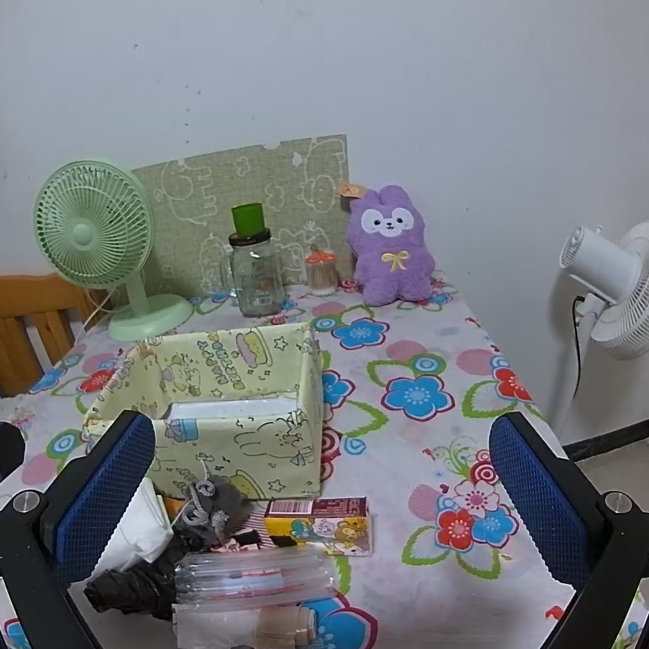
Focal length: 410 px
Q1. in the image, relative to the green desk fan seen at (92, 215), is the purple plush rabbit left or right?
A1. right

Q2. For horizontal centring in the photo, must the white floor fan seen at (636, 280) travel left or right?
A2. left

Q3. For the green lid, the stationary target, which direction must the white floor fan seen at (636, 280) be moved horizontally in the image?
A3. left

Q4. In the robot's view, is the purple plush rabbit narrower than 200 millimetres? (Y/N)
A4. Y

